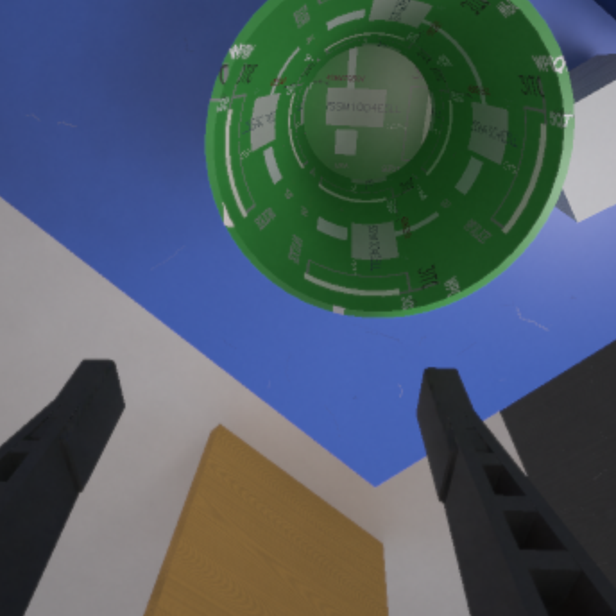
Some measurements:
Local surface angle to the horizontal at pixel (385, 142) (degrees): 0
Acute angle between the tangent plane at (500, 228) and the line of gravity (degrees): 8
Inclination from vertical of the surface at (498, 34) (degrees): 8
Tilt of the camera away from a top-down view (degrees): 30
